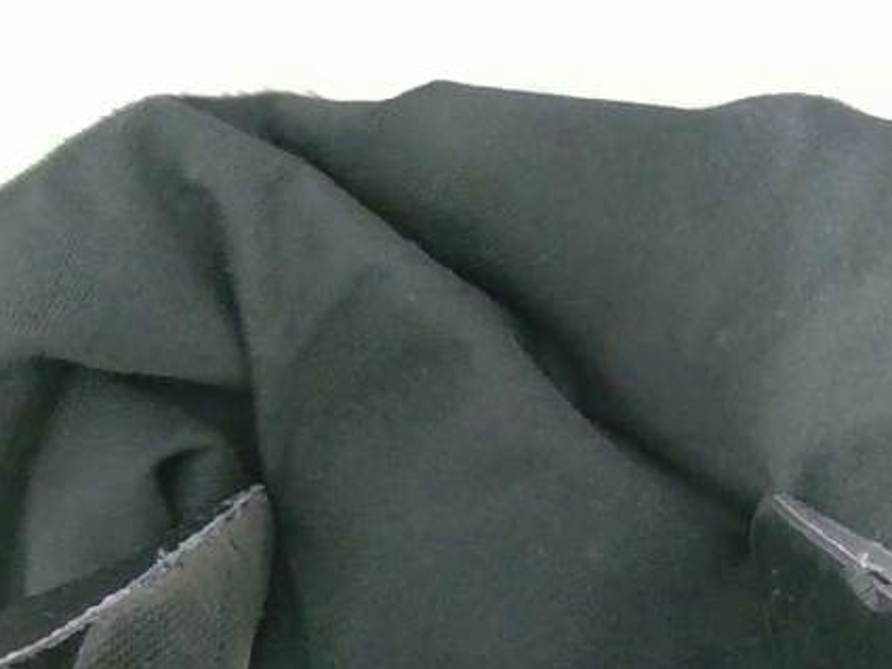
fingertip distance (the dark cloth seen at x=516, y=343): 31 millimeters
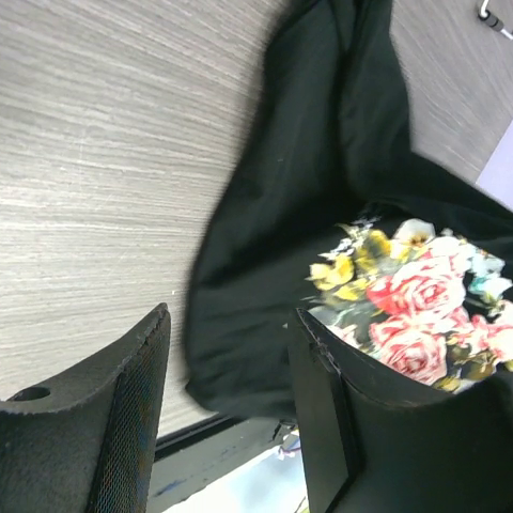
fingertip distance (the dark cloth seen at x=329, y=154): 217 millimeters
